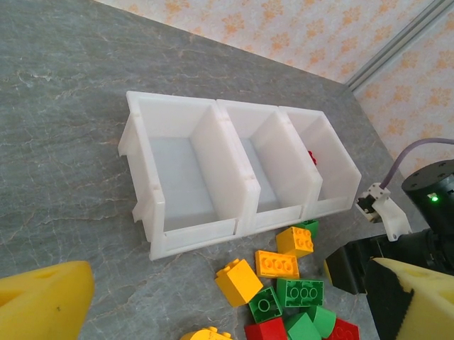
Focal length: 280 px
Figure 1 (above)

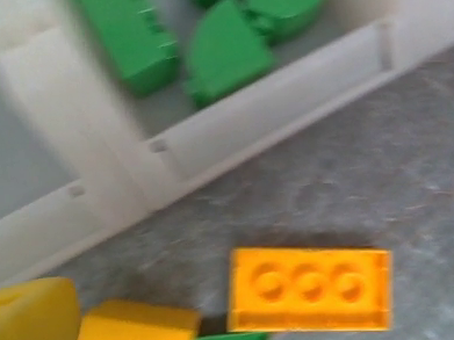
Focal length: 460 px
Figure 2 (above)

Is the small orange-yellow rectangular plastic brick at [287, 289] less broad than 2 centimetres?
nope

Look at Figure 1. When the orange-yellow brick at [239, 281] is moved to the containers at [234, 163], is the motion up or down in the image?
up

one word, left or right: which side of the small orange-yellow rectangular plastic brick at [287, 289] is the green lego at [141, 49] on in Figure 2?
left

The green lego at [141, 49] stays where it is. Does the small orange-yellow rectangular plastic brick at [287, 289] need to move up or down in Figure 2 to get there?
up

